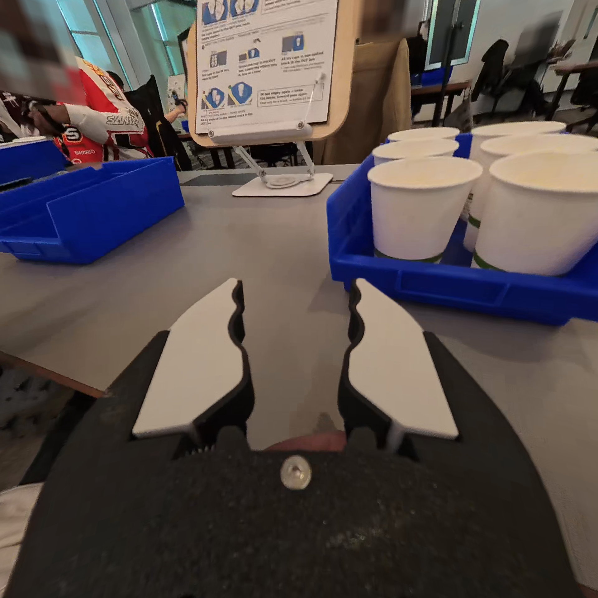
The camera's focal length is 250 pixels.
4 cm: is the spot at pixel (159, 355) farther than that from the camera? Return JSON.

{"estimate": true}

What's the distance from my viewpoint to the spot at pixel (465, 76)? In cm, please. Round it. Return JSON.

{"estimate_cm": 459}

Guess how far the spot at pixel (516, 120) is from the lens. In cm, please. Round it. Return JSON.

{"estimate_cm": 459}

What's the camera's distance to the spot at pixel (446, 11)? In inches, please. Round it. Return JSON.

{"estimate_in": 51}

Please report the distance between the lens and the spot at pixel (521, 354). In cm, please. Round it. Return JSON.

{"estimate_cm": 20}

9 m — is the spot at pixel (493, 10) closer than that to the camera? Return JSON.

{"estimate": true}

